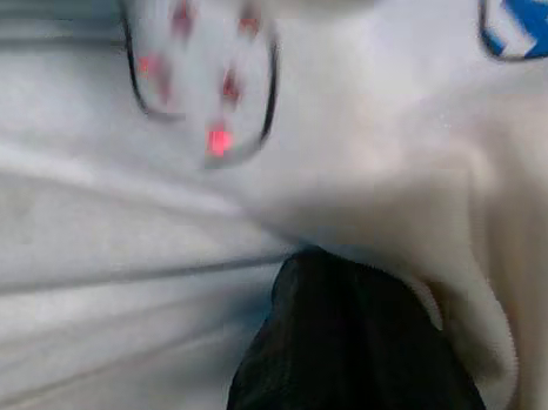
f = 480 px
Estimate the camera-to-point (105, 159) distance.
roughly 87 mm
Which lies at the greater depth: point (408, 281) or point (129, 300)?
point (129, 300)
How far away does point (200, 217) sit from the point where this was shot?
roughly 87 mm
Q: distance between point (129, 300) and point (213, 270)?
roughly 19 mm
